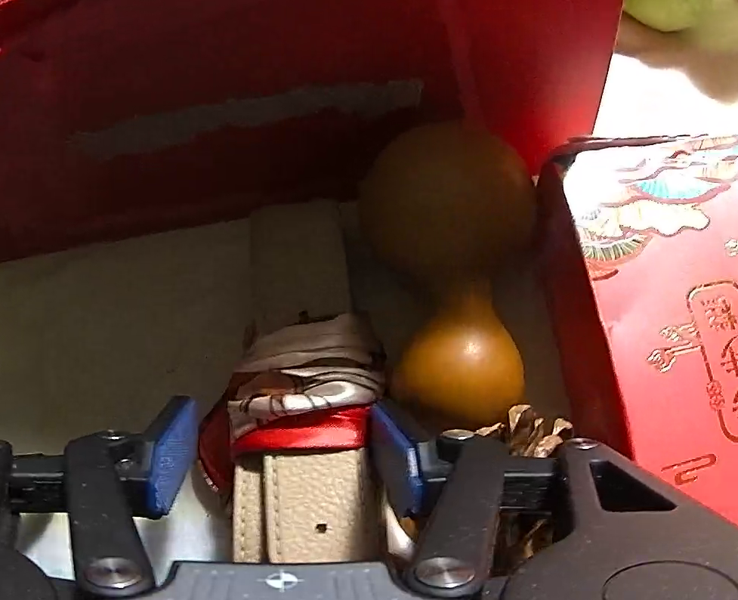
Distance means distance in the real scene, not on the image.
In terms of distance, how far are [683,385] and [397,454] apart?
8.3cm

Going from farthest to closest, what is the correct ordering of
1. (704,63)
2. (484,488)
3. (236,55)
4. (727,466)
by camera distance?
(704,63), (236,55), (727,466), (484,488)

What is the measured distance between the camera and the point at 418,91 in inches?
6.55

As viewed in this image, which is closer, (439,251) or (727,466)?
(727,466)

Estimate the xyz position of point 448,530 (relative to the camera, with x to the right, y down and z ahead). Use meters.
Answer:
(0.011, 0.031, 0.070)

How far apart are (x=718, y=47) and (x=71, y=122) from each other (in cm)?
30.3

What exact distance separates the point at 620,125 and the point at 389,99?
11.6 centimetres

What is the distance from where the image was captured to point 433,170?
161 mm

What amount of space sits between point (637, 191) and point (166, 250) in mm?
179

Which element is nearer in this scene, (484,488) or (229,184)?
(484,488)

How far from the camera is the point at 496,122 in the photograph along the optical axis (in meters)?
0.183

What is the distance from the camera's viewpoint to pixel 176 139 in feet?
0.564

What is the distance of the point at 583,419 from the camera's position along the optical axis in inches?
6.32

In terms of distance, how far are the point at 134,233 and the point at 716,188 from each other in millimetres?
224

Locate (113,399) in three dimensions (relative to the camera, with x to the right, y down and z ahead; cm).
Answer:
(-9.6, 3.9, 19.6)

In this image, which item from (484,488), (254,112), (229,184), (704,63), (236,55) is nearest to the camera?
(484,488)

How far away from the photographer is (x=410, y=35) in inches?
5.70

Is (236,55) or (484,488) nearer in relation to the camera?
(484,488)

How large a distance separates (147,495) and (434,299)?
0.104 m

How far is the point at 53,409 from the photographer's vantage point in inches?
7.74

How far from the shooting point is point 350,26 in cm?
13.9

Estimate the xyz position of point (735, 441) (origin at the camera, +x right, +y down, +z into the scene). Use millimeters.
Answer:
(100, 38, 125)

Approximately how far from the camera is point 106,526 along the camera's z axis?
2.50 inches
